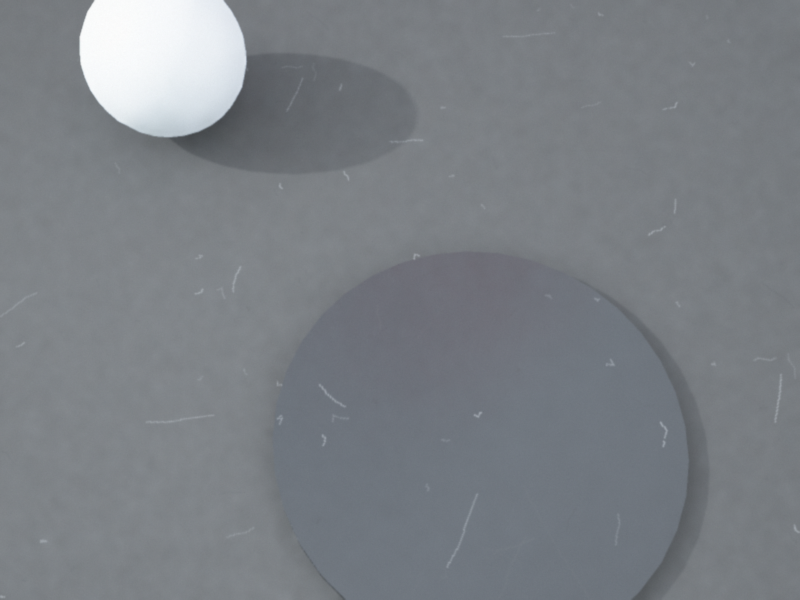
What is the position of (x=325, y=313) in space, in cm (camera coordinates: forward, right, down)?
(21.7, -1.9, 0.3)

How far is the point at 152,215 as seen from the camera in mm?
234

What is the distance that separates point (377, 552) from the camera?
191 millimetres

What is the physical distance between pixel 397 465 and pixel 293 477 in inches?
0.95

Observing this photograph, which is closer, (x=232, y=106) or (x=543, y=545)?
(x=543, y=545)

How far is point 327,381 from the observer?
20.9cm

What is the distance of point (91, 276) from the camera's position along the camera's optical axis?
225 millimetres

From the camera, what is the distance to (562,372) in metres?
0.212

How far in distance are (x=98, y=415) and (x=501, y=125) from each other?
0.136m

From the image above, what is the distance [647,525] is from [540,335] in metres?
0.052

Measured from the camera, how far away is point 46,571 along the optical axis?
0.628ft

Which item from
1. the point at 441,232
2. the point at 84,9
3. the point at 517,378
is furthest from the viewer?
the point at 84,9

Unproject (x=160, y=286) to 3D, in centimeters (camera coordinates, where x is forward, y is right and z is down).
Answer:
(22.4, -6.2, -0.4)

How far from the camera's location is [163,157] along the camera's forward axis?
24.2 centimetres

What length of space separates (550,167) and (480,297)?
49 mm

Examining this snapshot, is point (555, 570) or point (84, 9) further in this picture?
point (84, 9)

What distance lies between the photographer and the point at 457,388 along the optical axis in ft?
0.687
